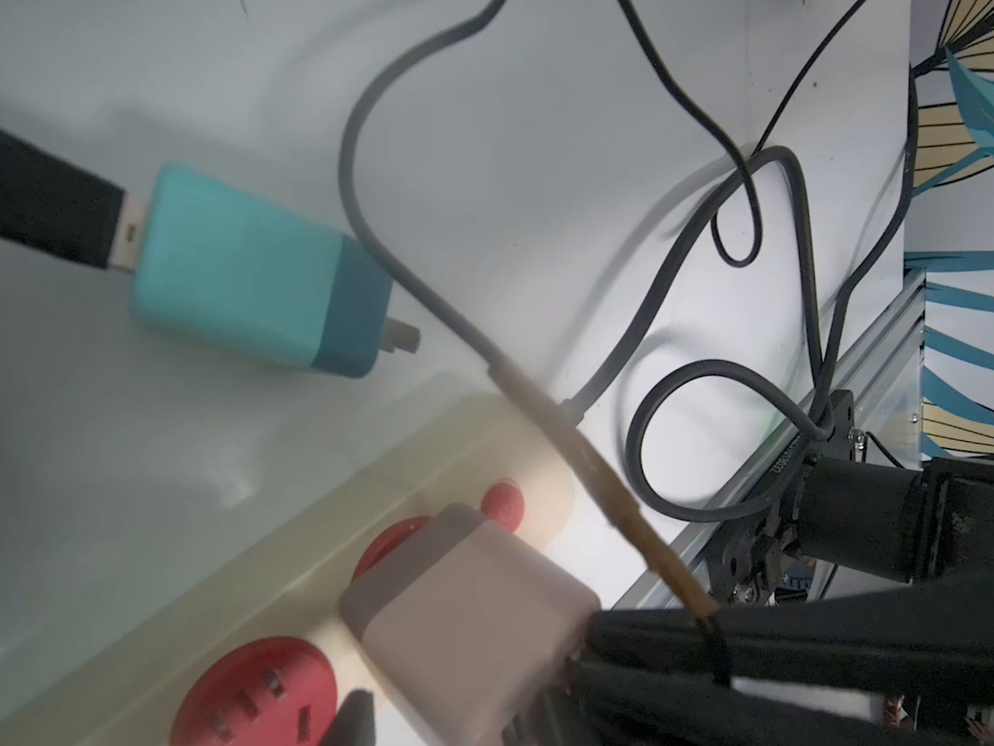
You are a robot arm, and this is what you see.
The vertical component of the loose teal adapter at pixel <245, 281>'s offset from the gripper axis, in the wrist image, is 7 centimetres up.
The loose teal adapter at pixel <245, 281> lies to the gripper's left.
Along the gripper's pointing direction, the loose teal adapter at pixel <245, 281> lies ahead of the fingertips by 3 centimetres.
